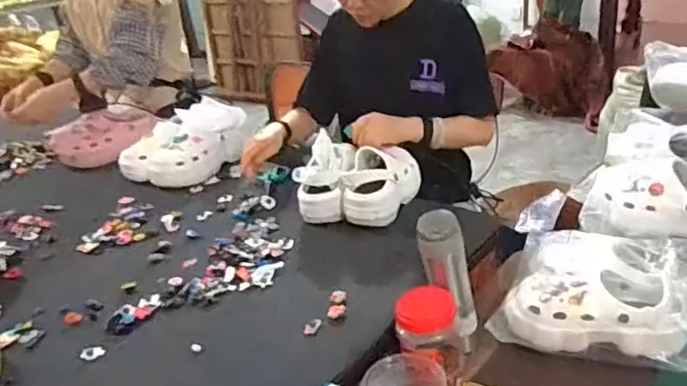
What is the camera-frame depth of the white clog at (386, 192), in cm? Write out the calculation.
Opposite edges: (377, 149), (377, 228)
Physical size across the line of sight ≈ 15.8 cm
Apparent size = 228 − 149 = 79 px
Focal length ≈ 580 px
Distance = focal length × physical size ÷ apparent size = 580 × 15.8 ÷ 79 = 116.0 cm
